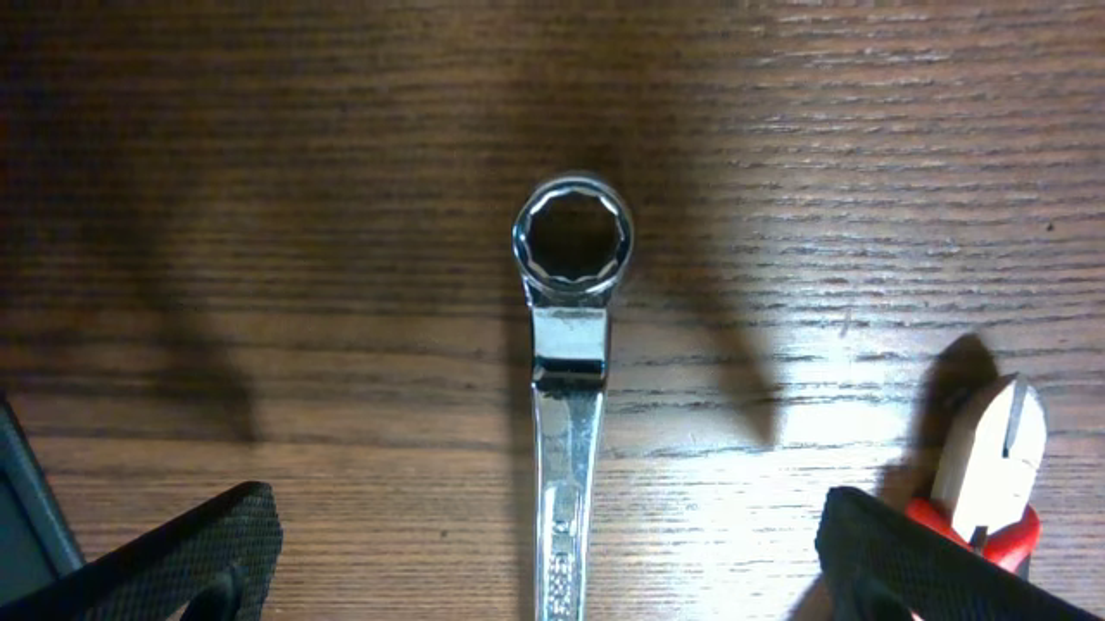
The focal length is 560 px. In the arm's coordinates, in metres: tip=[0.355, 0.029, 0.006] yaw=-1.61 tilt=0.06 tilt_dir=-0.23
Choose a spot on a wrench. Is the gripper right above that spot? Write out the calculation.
Wrench: at (565, 299)
Going straight down, the gripper lands at: (546, 481)
Error right in the image ≈ 0.004 m
Error up in the image ≈ 0.036 m
Image right, in the arm's axes = (cos(yaw), sin(yaw)) = (cos(-1.61), sin(-1.61)) = (-0.039, -0.999)
Image up, in the arm's axes = (-sin(yaw), cos(yaw)) = (0.999, -0.039)
Move = error right × image right + error up × image up = 0.004 × (-0.039, -0.999) + 0.036 × (0.999, -0.039) = (0.036, -0.005) m
Target = tip + move = (0.355, 0.029) + (0.036, -0.005) = (0.391, 0.024) m
Distance to move = √(0.036² + (-0.005)²) = 0.036 m
Lined up (within 0.02 m)? 0.036 ≥ 0.02, so no
